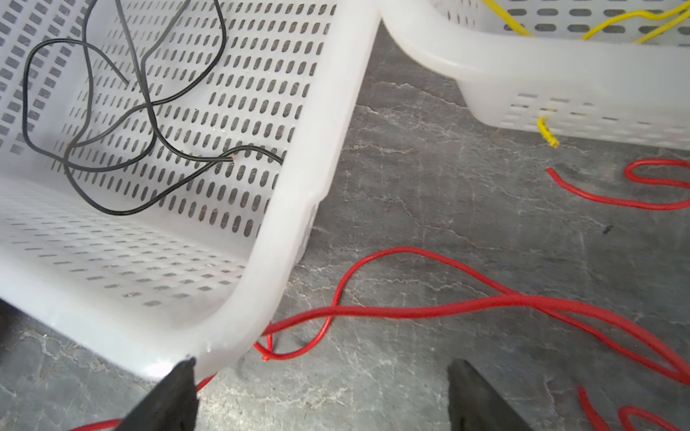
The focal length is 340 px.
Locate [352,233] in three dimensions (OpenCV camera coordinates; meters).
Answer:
(0.004, 0.009, 0.204)

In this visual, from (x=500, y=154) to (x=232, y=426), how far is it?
0.680 ft

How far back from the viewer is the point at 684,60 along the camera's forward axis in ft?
0.26

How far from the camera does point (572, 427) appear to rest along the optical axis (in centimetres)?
16.2

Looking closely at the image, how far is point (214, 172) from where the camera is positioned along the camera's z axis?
0.756ft

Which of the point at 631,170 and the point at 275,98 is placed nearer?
the point at 631,170

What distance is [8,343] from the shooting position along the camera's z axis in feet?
0.83

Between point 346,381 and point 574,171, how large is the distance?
157 mm

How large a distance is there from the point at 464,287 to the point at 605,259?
0.06m

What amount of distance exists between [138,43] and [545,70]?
1.071ft

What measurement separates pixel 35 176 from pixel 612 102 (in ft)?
1.25

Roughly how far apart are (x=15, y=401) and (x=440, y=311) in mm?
302

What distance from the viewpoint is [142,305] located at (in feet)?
0.40

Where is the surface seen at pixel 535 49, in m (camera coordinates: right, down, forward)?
(0.048, -0.040, 0.088)

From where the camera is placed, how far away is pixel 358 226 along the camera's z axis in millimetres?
204

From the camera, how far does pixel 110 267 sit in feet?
0.49

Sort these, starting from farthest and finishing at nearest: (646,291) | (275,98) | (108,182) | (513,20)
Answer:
(108,182) > (275,98) > (513,20) > (646,291)

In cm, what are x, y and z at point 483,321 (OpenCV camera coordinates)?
(6.8, 4.8, 17.9)

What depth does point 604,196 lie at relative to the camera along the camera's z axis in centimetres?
17.7

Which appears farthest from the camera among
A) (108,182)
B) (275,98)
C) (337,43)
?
(108,182)

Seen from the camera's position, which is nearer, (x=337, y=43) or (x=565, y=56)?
(x=565, y=56)

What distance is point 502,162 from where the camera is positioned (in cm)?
19.2

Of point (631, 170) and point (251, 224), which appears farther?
point (251, 224)
